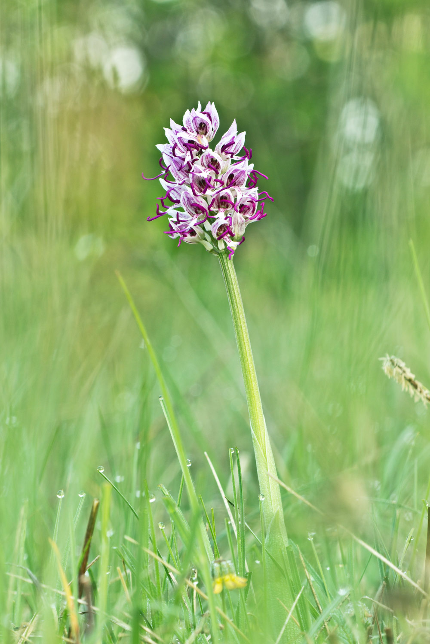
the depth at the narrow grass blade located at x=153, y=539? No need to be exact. 24cm, roughly.
